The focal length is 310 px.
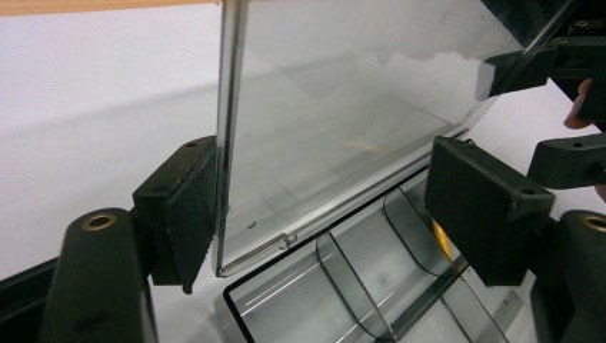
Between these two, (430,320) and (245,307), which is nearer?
(245,307)

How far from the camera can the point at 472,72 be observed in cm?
14.5

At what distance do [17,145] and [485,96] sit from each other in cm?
24.9

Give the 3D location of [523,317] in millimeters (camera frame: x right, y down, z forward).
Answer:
(152, 101, 212)

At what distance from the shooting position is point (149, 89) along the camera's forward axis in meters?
0.186

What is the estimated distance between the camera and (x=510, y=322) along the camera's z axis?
0.206 m

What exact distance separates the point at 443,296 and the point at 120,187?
197 mm

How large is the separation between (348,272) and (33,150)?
16.4 centimetres

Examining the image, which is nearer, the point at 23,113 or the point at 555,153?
the point at 555,153

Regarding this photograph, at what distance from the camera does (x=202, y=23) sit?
0.740 ft

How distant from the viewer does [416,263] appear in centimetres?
19.8

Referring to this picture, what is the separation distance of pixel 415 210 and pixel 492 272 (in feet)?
0.421

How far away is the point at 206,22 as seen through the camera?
0.227 meters

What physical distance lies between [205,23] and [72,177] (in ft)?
0.466

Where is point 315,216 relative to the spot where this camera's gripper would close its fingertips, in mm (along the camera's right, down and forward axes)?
(-5, 17, 22)

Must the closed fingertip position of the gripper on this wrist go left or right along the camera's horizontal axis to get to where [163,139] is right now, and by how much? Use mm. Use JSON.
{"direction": "left", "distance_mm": 88}

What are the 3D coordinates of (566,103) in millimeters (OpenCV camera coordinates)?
(339, -88, 395)

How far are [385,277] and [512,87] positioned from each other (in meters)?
0.139

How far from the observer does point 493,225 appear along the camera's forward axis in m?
0.061

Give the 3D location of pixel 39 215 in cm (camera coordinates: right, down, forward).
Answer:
(-11.7, 1.9, 13.7)

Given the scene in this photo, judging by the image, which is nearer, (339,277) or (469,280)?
(339,277)

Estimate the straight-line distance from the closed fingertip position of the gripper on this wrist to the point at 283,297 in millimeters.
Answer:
81

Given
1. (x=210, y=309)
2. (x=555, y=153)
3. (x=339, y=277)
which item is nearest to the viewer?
(x=555, y=153)

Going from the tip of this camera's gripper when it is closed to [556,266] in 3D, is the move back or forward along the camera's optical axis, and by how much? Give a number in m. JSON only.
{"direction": "back", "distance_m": 0.059}

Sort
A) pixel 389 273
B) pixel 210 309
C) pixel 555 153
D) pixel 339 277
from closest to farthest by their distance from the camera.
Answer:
pixel 555 153 → pixel 210 309 → pixel 339 277 → pixel 389 273

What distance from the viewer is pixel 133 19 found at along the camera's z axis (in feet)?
0.669

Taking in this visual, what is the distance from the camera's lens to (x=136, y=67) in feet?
0.620
